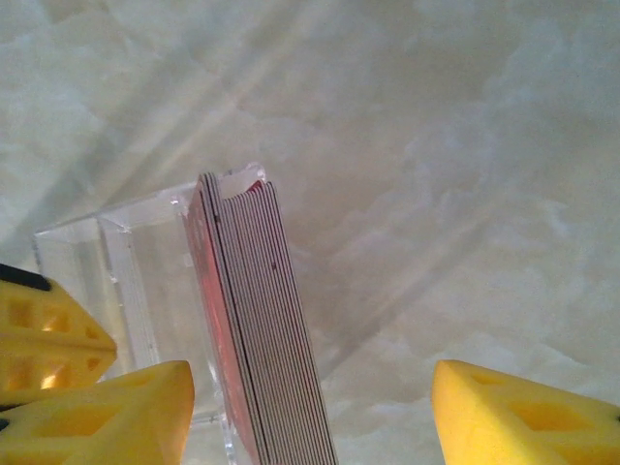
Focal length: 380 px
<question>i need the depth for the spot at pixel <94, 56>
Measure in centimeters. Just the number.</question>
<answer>19.4</answer>
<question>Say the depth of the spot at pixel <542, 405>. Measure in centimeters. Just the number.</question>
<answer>7.1</answer>
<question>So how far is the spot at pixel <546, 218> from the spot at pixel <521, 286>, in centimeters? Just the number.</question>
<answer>3.3</answer>
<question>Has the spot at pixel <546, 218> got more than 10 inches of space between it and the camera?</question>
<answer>no</answer>
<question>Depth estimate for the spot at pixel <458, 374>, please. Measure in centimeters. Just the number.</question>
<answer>8.1</answer>
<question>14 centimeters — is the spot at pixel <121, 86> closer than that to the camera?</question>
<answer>no</answer>
